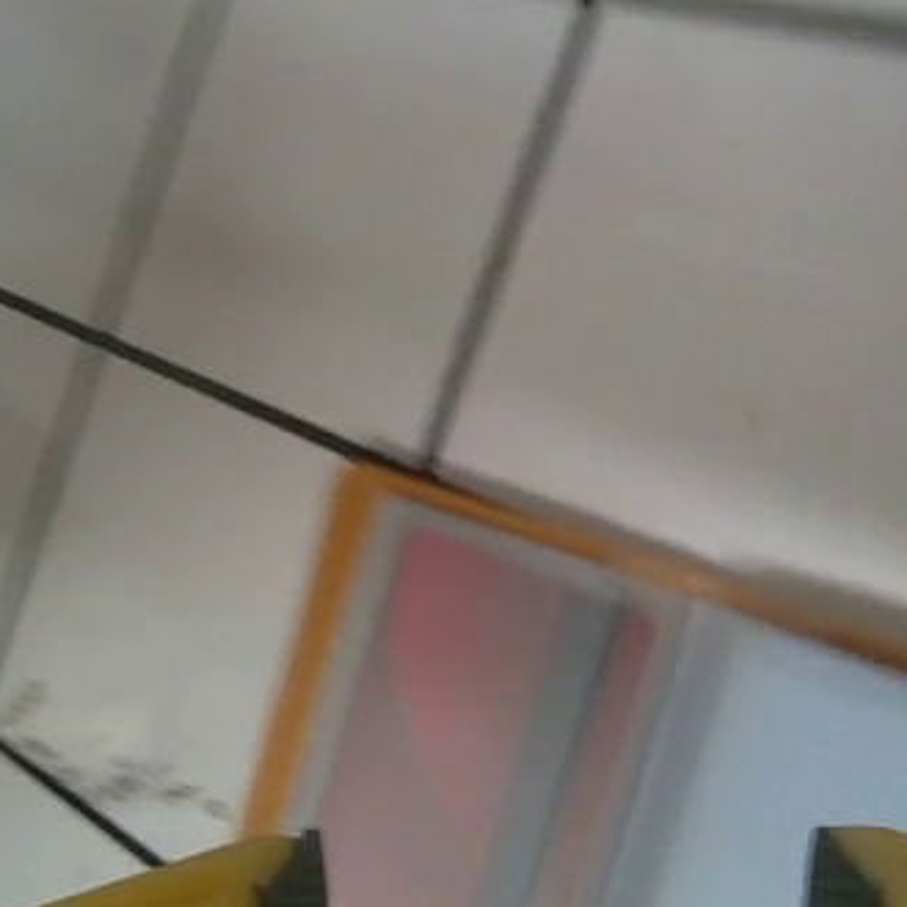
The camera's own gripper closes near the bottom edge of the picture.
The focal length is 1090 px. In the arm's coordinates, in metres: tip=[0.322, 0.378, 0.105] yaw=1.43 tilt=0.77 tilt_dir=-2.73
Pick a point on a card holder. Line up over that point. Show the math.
Card holder: pixel (765, 781)
Going straight down, the gripper lands at: (805, 795)
Offset right in the picture ≈ -0.006 m
Offset up in the picture ≈ 0.001 m
Picture right, in the arm's axes = (cos(yaw), sin(yaw)) = (cos(1.43), sin(1.43)) = (0.140, 0.990)
Picture up, in the arm's axes = (-sin(yaw), cos(yaw)) = (-0.990, 0.140)
Move = offset right · picture right + offset up · picture up = -0.006 · (0.140, 0.990) + 0.001 · (-0.990, 0.140) = (-0.002, -0.006) m
New position = tip + move = (0.322, 0.378) + (-0.002, -0.006) = (0.320, 0.372) m
Distance to move = √((-0.002)² + (-0.006)²) = 0.006 m
Lined up already (within 0.02 m)? 0.006 < 0.02, so yes
